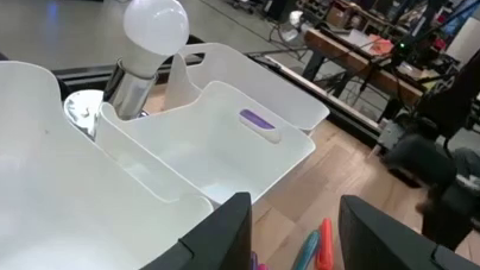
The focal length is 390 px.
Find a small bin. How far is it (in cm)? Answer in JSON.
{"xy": [226, 67], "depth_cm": 57.4}
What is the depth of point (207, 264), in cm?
6.5
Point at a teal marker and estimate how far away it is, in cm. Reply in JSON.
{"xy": [308, 250], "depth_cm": 38.1}
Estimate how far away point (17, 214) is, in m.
0.271
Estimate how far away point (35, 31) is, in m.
2.332
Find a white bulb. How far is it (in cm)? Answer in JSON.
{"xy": [155, 19], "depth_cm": 32.8}
